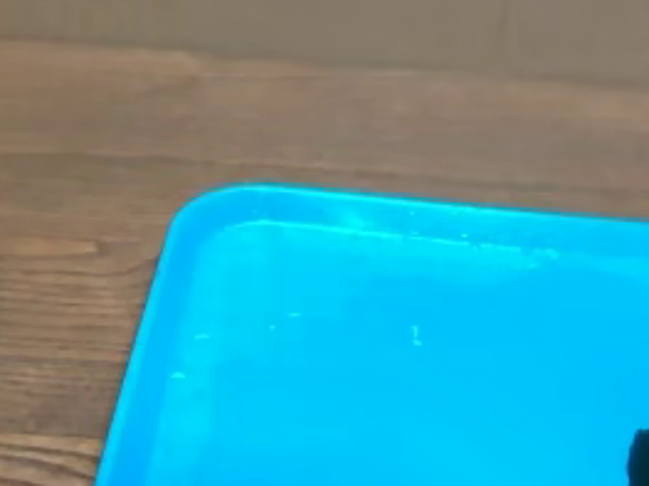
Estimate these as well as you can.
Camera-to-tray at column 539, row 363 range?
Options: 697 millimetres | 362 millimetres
362 millimetres
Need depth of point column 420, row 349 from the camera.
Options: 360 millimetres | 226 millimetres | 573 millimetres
360 millimetres
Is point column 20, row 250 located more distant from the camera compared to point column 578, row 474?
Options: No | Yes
Yes
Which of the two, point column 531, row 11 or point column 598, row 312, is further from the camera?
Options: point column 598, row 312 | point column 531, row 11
point column 531, row 11
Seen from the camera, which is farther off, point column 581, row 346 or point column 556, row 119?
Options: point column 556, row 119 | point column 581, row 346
point column 556, row 119
